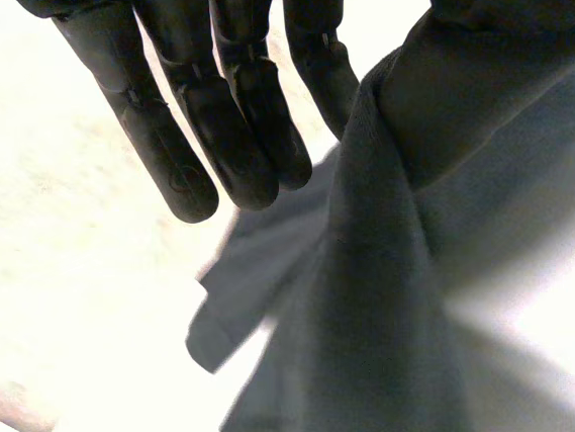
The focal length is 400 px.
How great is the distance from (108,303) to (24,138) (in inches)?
10.57

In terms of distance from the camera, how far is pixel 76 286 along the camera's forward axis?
606mm

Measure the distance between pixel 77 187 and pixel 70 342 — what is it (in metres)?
0.24

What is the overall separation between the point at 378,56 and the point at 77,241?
610mm

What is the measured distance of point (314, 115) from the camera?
0.71 metres

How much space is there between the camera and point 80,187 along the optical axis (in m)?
0.59

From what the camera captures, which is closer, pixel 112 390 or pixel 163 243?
pixel 112 390

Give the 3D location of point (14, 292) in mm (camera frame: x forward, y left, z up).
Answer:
(579, 394, -111)

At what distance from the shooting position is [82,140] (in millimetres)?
588

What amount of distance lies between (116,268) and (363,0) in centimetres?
63.4

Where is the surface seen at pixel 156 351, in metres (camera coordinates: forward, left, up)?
(0.536, 0.176, -0.182)

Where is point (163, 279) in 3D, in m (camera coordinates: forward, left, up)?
(0.648, 0.201, -0.103)

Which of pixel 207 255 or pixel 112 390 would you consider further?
pixel 207 255

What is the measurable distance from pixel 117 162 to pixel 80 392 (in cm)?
36.1

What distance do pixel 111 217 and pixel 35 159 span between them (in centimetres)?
12.9

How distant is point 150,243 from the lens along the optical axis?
0.64 meters

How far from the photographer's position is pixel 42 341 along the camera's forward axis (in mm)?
598

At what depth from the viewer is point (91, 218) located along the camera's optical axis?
603 mm

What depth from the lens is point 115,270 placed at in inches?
24.51

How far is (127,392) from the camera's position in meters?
0.51
